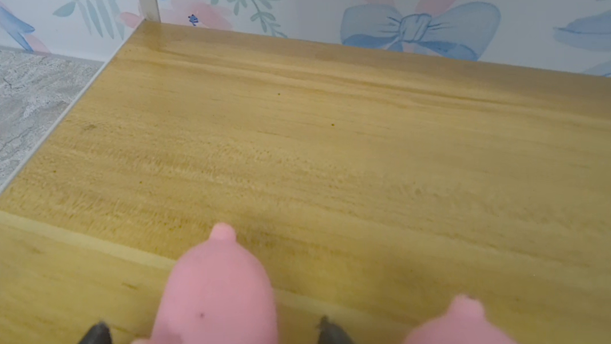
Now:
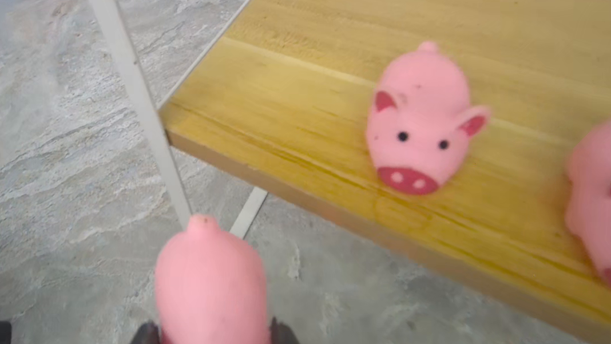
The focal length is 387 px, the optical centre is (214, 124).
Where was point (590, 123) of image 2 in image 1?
[419, 290]
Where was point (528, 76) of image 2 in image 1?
[351, 226]
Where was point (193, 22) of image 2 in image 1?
[41, 127]
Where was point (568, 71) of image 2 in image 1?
[389, 213]
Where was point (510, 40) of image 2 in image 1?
[330, 176]
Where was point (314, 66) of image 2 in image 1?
[106, 246]
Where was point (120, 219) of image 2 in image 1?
out of view
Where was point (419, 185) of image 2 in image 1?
out of view
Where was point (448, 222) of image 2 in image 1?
out of view
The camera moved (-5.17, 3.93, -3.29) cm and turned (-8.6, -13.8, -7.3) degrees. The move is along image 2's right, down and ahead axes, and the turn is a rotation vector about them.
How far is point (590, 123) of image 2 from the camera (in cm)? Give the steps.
In image 1: (419, 290)
Lens distortion: small, but non-square pixels can throw off triangulation
Estimated depth ≈ 13.6 cm
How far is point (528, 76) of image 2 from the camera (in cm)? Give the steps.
In image 1: (351, 226)
Lens distortion: small
With the camera's turn undone = (351, 226) rotated by (8.6, 13.8, 7.3) degrees = (449, 198)
Parallax in y = 198 - 76 = 122 px
Pixels from centre = 198 - 124 = 74 px
Depth = (focal length × move down - pixels from centre × move ahead) / parallax = (387 × 3.93 - 74 × (-3.29)) / 122 = (1520.91 - (-243.46)) / 122 = 1764.37 / 122 = 14.5 cm
